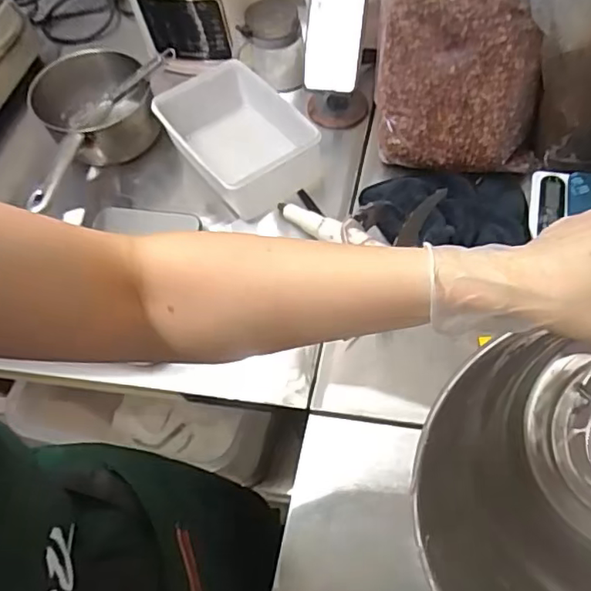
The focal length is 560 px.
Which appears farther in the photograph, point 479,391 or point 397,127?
point 397,127

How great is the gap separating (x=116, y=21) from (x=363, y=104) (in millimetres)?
483

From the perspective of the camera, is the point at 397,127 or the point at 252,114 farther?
the point at 252,114

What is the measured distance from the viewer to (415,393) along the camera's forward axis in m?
0.63

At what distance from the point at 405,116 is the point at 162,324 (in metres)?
0.52

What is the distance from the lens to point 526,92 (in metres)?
0.68

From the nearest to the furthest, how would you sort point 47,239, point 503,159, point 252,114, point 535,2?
1. point 47,239
2. point 535,2
3. point 503,159
4. point 252,114

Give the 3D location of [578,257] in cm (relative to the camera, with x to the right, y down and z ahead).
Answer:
(15.2, -2.1, 28.1)

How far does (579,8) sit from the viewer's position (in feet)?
2.03

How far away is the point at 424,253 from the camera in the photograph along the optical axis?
30.7cm

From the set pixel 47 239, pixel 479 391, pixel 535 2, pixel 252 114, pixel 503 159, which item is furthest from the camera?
pixel 252 114

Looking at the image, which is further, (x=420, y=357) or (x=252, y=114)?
(x=252, y=114)

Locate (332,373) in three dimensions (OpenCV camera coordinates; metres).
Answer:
(0.048, 0.092, 0.657)

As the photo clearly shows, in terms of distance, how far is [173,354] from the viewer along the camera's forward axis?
353 mm

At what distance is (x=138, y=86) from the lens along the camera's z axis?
0.84 meters

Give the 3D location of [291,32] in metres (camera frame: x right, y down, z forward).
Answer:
(0.001, -0.379, 0.825)

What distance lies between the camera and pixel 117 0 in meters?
1.05

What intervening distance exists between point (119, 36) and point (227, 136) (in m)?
0.33

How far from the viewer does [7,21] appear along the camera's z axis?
1056mm

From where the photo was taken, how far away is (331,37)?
2.761ft

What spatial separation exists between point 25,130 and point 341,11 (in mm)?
462

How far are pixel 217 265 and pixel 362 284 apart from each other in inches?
3.21

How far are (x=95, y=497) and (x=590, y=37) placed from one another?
718 millimetres
